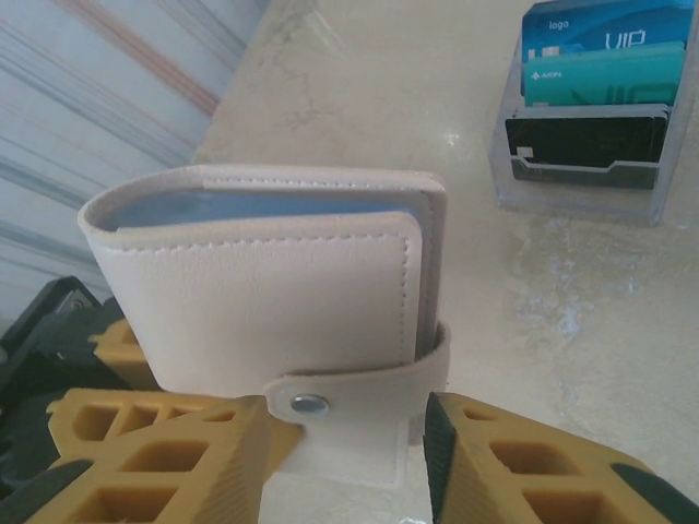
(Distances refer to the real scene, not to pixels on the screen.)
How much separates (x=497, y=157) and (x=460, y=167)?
4.9 centimetres

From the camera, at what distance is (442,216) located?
0.312 feet

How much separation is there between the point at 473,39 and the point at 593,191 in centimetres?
20.4

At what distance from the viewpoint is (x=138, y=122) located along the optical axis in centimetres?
62.0

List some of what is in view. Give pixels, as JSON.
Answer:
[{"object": "clear stand", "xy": [579, 194]}]

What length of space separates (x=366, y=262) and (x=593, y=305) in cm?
24.9

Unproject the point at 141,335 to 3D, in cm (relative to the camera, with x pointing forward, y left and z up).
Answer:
(10.6, 5.1, -1.9)

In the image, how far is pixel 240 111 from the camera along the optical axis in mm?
596

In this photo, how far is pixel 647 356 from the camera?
0.823 feet

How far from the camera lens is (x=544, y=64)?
284mm

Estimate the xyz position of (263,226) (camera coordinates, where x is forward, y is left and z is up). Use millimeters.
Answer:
(81, 16, 6)

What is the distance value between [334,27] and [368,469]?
1.774 feet

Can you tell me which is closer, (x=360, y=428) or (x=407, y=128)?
(x=360, y=428)

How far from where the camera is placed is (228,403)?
0.085 metres

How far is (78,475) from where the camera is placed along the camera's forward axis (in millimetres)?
61

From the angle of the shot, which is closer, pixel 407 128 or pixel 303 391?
pixel 303 391

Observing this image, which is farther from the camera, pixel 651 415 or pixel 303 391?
pixel 651 415

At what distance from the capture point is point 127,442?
0.070m
